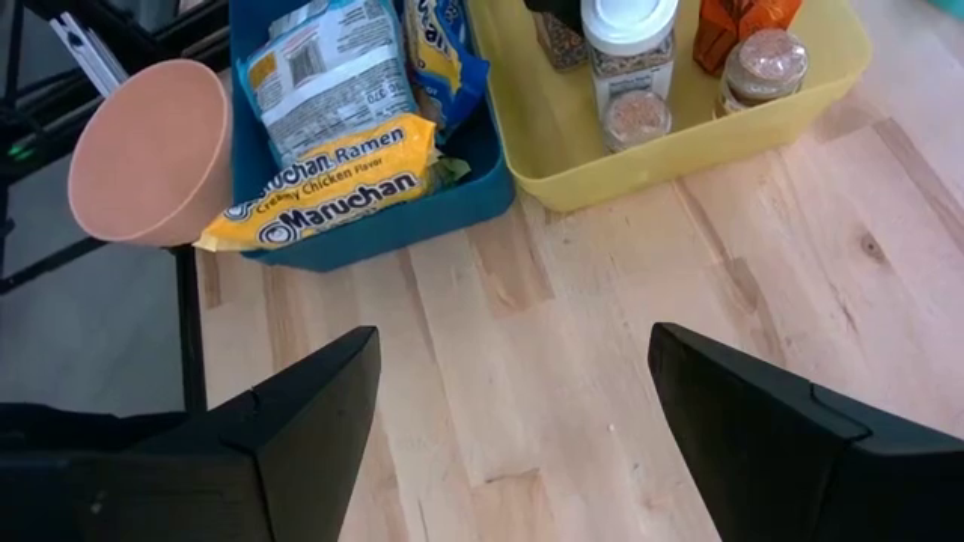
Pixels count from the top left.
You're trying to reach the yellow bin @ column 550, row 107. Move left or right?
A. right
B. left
A

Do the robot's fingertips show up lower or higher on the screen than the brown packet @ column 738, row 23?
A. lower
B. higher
A

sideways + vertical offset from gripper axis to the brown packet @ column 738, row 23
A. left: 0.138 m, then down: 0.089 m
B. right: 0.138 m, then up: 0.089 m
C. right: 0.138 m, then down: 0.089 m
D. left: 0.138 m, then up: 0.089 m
B

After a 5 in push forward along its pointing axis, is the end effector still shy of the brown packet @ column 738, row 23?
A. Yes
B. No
A

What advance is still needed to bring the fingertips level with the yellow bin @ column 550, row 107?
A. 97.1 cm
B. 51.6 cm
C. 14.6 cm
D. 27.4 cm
D

